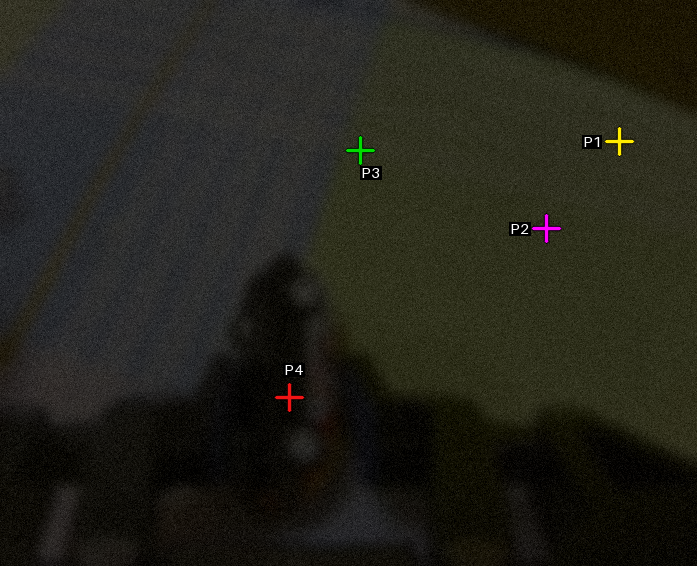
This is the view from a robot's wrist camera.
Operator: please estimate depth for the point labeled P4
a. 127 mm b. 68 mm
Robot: a.
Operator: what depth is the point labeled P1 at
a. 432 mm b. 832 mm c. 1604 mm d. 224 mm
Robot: d.
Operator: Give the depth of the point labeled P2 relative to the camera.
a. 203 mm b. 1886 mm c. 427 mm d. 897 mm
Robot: a.
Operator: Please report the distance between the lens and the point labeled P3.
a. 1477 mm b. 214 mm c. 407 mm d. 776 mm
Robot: b.
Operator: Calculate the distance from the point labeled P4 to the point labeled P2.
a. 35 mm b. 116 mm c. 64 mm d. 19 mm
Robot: b.
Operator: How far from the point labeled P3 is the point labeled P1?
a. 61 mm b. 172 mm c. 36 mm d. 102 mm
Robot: d.
